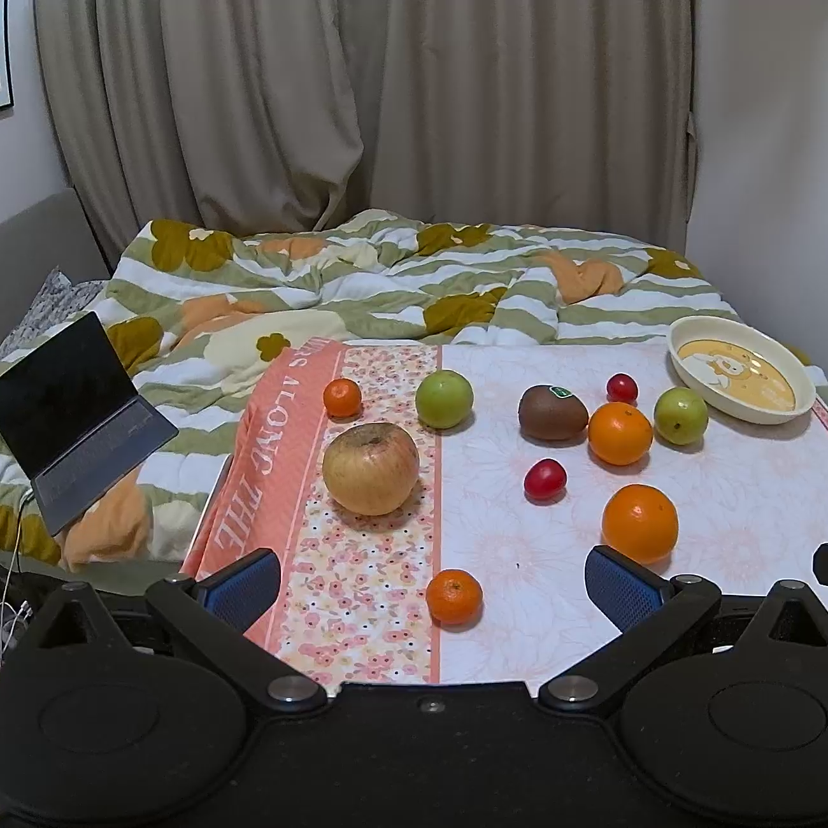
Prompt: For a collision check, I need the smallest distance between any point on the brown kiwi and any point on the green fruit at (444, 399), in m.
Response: 0.042

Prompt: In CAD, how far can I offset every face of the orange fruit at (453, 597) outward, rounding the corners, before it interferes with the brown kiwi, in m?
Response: 0.157

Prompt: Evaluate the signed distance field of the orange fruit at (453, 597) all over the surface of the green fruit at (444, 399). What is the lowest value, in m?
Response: 0.158

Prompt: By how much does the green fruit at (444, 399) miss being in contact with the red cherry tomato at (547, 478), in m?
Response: 0.085

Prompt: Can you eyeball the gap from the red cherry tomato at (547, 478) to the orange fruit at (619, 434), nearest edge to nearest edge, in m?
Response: 0.040

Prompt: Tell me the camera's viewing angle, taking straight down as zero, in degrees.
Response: 50

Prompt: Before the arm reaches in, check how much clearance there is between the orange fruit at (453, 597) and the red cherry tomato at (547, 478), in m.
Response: 0.095

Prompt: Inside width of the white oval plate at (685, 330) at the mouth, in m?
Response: 0.190

